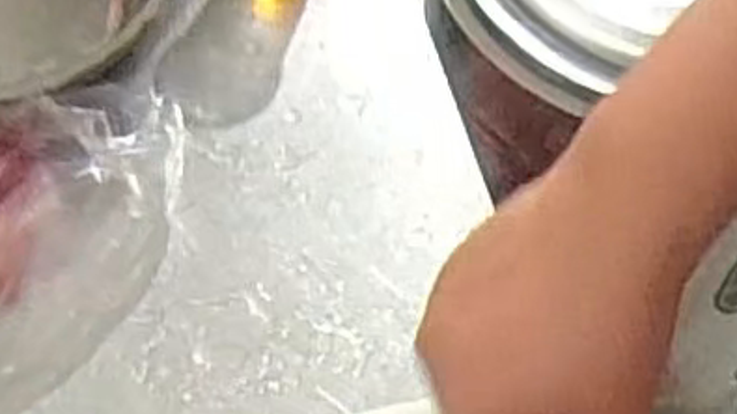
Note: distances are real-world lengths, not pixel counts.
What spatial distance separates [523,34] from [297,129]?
0.30 meters

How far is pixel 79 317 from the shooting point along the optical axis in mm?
575

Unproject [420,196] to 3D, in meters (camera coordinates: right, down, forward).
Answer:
(0.027, -0.005, 0.625)

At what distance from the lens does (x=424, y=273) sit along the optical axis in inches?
23.47

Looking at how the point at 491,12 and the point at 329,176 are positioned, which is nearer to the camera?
the point at 329,176

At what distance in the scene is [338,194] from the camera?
626mm

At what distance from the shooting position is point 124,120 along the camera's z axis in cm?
61.6

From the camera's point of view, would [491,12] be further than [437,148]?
Yes

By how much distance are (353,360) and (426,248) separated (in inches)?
2.87

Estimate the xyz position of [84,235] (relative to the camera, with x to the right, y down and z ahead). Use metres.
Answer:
(-0.133, 0.014, 0.580)

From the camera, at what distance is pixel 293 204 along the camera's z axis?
623 mm

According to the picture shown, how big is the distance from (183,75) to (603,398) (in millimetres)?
349

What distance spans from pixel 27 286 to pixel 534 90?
45.0cm

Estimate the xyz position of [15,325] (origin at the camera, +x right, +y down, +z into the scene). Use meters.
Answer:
(-0.162, 0.054, 0.567)

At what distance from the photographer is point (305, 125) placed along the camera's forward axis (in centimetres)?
64.9

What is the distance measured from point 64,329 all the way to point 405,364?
0.16m

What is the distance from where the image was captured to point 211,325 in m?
0.58

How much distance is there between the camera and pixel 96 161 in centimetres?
58.1

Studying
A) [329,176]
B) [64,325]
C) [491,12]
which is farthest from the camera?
[491,12]

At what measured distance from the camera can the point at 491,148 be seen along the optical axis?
97.4 cm

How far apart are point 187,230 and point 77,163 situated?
0.211 ft

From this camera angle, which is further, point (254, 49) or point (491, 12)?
point (491, 12)

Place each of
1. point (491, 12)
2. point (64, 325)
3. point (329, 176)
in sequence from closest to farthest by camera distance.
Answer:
point (64, 325)
point (329, 176)
point (491, 12)
